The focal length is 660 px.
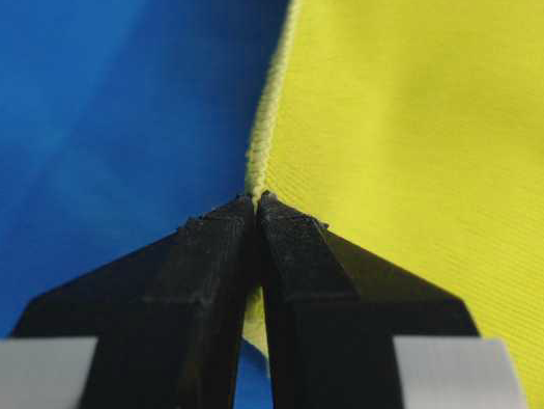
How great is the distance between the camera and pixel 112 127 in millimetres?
225

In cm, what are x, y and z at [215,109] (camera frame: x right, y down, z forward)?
(-2.0, -3.3, 22.9)

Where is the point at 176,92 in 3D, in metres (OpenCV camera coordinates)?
(-0.033, -0.039, 0.229)

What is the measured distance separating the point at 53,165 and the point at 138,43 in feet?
0.172

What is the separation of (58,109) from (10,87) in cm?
1.9

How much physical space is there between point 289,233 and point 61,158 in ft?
0.418

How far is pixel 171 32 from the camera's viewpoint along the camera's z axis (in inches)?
9.15

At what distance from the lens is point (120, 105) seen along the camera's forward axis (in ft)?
0.743

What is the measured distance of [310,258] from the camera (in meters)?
0.102

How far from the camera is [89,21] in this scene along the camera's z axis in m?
0.231

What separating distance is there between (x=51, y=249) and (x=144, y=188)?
37mm

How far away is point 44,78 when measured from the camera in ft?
0.743

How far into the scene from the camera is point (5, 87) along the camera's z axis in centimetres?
22.5

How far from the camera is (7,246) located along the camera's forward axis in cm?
21.6

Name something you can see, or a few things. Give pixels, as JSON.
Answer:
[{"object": "towel", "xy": [427, 102]}]
